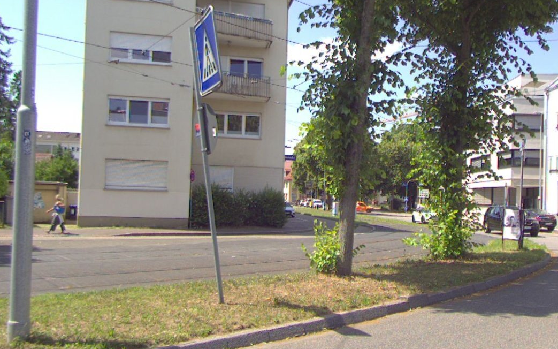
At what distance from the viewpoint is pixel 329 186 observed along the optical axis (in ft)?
29.0

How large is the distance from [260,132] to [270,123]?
30.3 inches

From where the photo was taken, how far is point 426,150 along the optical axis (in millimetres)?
12286

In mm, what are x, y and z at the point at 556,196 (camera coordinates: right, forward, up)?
(20761, 38429, -1598)

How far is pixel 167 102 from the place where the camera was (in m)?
26.6

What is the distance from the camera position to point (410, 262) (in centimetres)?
1105

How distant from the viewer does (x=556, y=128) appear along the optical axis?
121 ft

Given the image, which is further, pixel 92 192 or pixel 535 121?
pixel 535 121

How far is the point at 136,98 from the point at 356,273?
66.6 ft

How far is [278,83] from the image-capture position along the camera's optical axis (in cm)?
3037

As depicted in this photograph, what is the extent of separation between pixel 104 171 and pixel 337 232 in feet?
65.0

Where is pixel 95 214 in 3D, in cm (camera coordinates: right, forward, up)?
(-884, 2593, -186)

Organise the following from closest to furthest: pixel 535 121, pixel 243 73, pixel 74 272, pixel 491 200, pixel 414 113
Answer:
pixel 74 272, pixel 414 113, pixel 243 73, pixel 535 121, pixel 491 200

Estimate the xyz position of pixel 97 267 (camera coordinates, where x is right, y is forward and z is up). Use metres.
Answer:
(-3.81, 11.27, -1.88)

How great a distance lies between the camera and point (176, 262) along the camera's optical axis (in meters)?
12.5

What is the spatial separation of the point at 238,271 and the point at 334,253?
10.2 feet

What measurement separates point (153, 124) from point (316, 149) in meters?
18.7

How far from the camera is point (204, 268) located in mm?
11260

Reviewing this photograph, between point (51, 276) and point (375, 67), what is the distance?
6.95 m

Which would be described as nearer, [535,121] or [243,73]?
[243,73]

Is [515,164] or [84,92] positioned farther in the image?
[515,164]

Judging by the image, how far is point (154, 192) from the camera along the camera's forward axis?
26346 mm

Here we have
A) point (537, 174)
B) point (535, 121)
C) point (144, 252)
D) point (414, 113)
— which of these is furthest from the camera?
point (535, 121)
